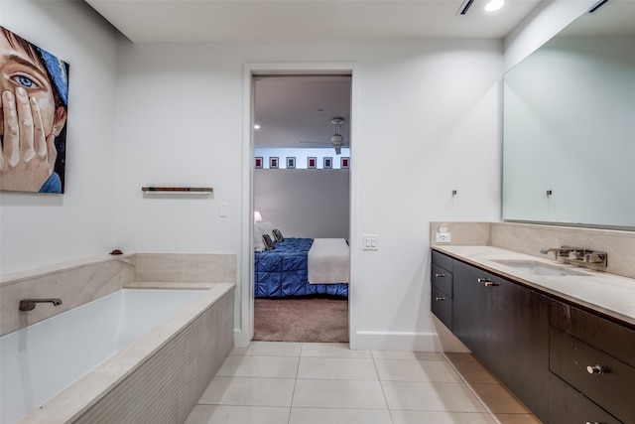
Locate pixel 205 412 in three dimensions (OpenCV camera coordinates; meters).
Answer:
(-0.64, 1.15, 1.73)

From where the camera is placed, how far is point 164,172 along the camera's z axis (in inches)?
102

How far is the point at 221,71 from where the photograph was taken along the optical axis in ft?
8.45

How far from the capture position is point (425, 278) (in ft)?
8.35

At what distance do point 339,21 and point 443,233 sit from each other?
185 centimetres

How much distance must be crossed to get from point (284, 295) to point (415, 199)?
226 centimetres

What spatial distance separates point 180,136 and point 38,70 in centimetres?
94

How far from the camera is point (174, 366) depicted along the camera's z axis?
153cm

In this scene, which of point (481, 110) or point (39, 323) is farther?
point (481, 110)

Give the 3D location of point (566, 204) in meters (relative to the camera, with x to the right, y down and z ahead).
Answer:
(1.58, -0.05, 1.92)

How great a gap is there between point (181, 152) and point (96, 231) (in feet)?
2.96

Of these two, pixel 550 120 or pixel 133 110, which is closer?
pixel 550 120

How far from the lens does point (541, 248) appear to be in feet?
6.51

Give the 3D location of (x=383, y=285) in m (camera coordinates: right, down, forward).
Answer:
(0.56, 0.62, 2.55)

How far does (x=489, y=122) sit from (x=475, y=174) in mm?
445

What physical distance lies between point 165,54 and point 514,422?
3595 mm

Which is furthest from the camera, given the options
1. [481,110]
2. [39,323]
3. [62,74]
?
[481,110]

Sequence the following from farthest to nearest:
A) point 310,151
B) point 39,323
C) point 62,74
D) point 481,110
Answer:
point 310,151 → point 481,110 → point 62,74 → point 39,323

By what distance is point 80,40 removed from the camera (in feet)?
7.24

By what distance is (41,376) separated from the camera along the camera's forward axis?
1.64 metres

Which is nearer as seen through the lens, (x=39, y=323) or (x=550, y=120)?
(x=39, y=323)

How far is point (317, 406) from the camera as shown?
1.80 metres

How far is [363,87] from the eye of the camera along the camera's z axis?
254cm
